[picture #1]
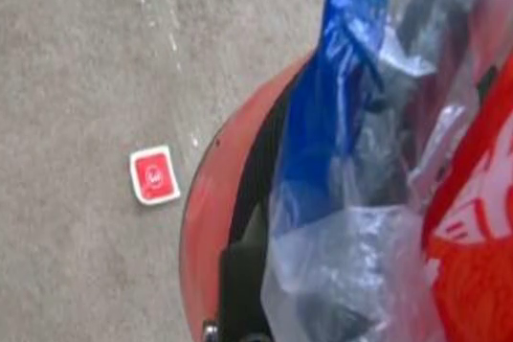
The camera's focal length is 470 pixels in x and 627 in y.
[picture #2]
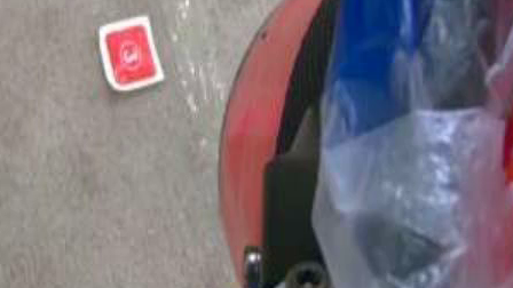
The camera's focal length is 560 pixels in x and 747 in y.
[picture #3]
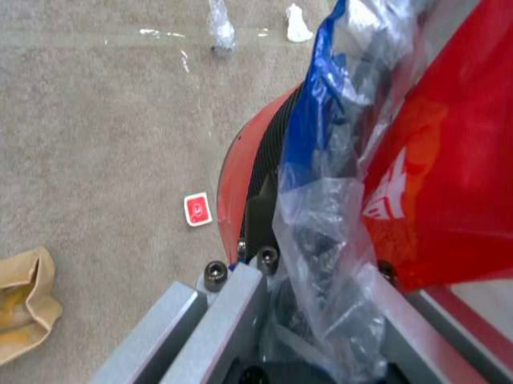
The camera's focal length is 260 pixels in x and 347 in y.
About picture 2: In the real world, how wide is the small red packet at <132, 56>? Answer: 2.0in
